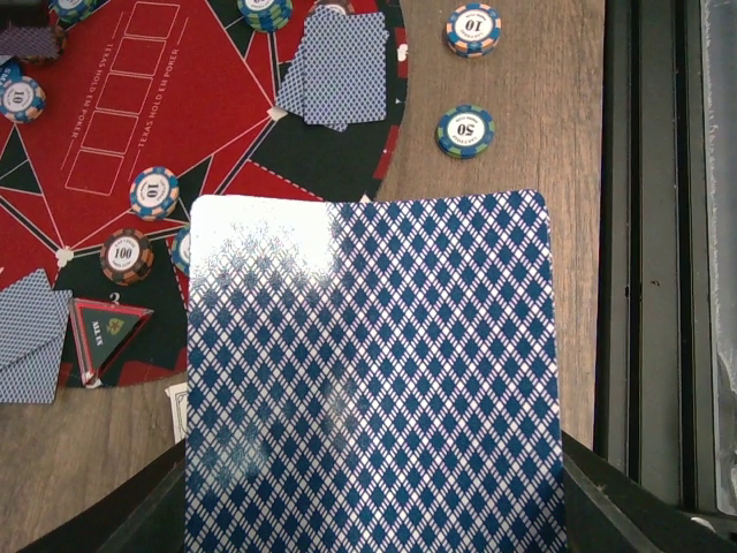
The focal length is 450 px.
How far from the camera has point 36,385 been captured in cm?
33.6

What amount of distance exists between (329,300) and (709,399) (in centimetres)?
29.0

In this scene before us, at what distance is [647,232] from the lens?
0.956ft

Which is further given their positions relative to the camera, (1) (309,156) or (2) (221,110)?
(2) (221,110)

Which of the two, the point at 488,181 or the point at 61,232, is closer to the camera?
the point at 488,181

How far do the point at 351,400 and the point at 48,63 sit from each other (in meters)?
0.497

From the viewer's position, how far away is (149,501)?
0.199ft

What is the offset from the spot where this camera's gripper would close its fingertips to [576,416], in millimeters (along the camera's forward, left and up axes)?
(181, -125, -49)

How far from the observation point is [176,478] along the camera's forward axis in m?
0.066

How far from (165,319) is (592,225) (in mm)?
309

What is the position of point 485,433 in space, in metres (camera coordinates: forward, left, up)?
(0.069, -0.017, -0.024)

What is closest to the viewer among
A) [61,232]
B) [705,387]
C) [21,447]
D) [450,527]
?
[450,527]

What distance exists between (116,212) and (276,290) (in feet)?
1.147

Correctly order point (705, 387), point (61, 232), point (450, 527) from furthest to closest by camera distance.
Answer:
point (61, 232)
point (705, 387)
point (450, 527)

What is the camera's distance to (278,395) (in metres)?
0.070

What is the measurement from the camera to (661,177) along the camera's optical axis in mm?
298

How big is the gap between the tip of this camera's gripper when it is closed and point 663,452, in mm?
250

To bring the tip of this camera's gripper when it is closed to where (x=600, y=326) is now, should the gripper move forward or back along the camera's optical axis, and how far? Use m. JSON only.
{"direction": "forward", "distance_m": 0.196}

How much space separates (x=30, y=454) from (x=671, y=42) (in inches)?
21.75

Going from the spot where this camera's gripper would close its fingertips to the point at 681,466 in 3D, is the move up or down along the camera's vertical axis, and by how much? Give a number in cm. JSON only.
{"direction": "down", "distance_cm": 7.5}

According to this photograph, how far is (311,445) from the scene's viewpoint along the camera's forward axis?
6.9 centimetres

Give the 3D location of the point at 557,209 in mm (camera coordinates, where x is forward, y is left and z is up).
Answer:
(306, -126, 49)

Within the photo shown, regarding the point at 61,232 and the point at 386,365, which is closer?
the point at 386,365

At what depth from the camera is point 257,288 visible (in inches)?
2.85

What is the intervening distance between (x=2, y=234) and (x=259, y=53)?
263mm

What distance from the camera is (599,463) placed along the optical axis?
68 mm

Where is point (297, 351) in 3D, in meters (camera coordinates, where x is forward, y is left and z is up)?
(0.071, 0.012, -0.011)
